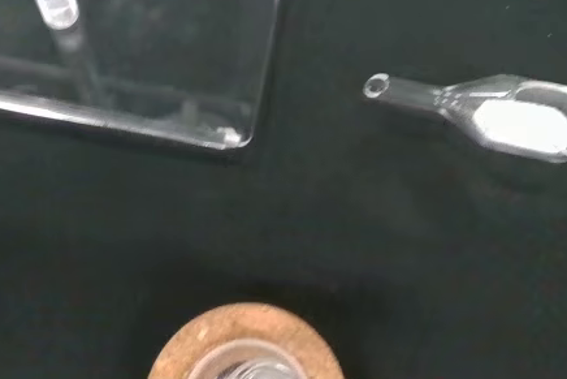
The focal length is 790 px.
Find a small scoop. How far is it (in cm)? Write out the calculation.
Pixel: (515, 115)
Endpoints: (474, 139), (485, 78)
Span in the image = √((485 - 474)² + (139 - 78)²) = 62 px
Real span ≈ 3.0 cm
Depth = focal length · real span / span in the image = 790 · 3.0 / 62 = 38.2 cm
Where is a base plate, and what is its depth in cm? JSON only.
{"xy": [165, 54], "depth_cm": 37.6}
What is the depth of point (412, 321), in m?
0.344
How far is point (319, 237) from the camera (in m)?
0.353
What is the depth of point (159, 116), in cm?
36.5
